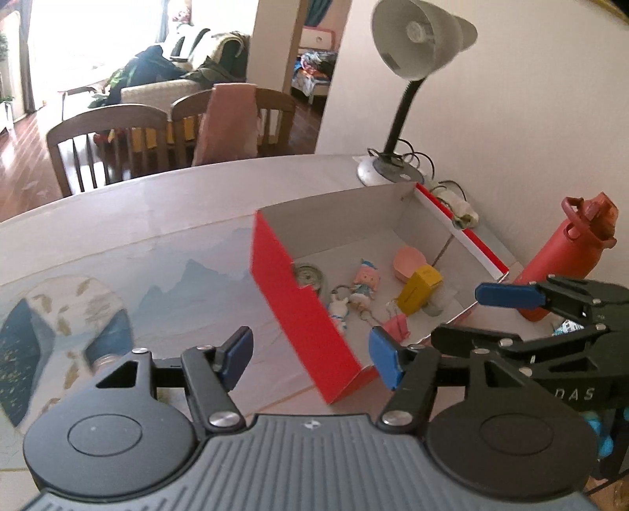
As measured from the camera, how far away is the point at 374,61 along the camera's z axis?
80.7cm

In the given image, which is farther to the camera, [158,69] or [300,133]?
[300,133]

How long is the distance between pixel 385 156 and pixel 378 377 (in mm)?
496

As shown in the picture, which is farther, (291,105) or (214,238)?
(291,105)

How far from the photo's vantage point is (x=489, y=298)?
0.19 metres

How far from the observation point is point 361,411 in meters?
0.29

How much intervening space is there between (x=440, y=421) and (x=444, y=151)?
820 millimetres

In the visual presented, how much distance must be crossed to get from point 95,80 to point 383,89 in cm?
299.7

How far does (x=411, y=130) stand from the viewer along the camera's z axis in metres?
0.79

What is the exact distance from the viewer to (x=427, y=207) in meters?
0.44

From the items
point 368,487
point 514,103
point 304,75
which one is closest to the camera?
point 368,487

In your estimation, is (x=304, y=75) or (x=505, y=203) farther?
(x=304, y=75)

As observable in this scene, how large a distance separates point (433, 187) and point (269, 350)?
1.739 feet

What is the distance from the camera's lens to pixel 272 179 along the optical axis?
0.56 m

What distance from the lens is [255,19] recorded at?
4.537 ft

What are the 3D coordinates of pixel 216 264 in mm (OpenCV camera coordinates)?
(-131, 4, 392)

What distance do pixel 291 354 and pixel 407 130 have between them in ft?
2.50

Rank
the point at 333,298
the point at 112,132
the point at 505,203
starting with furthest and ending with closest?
1. the point at 112,132
2. the point at 505,203
3. the point at 333,298

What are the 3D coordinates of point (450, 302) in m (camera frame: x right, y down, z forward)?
(0.201, 0.059, 0.390)

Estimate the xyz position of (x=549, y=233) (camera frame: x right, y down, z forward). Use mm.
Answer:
(548, -65, 514)

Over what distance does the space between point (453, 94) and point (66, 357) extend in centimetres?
95.3

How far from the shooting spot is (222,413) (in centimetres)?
6.1

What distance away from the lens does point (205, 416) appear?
0.195 ft
